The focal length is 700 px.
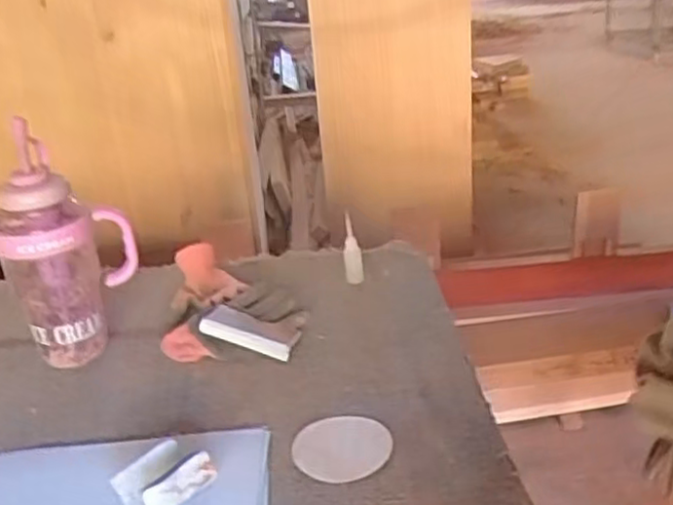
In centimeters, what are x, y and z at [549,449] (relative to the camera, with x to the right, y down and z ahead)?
(57.1, 52.8, 186.0)

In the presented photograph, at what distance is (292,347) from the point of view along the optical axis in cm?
84.4

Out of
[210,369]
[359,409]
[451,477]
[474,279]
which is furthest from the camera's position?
[474,279]

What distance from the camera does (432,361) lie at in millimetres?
819

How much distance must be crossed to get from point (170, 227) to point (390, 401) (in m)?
1.519

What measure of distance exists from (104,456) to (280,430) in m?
0.174

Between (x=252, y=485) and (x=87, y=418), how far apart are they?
23.0cm

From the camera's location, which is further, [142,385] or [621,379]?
[621,379]

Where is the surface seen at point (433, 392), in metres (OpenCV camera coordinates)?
(0.106, 0.151, 0.755)

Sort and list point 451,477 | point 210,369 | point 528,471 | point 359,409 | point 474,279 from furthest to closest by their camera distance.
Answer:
point 474,279 > point 528,471 > point 210,369 > point 359,409 > point 451,477

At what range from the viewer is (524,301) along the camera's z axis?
6.877 ft

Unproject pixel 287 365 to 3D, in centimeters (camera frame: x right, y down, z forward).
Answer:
(-5.7, 13.2, 82.0)

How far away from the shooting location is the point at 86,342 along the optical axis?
2.758ft

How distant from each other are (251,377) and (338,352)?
0.108 meters

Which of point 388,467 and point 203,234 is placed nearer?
point 388,467

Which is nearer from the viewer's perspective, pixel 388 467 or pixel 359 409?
pixel 388 467

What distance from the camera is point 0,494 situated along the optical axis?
650mm

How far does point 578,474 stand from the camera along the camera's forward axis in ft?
5.780

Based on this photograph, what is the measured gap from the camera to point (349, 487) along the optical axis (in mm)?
627

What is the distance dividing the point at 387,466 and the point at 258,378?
0.712ft

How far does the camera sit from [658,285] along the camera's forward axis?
7.152 feet

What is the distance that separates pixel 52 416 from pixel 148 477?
0.195 m

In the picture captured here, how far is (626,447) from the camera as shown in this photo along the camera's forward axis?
5.938 feet
